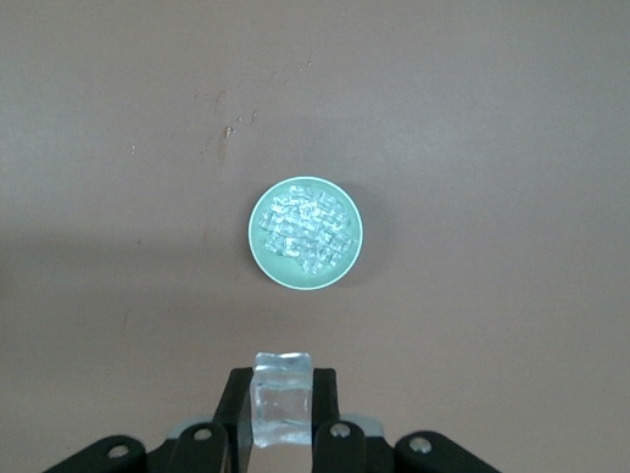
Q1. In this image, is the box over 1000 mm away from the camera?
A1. no box in view

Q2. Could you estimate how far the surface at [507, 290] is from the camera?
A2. 614 mm

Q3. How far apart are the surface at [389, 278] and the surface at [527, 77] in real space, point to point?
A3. 306 mm

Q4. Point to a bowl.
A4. [305, 232]

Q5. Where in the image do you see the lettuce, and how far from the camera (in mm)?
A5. not visible

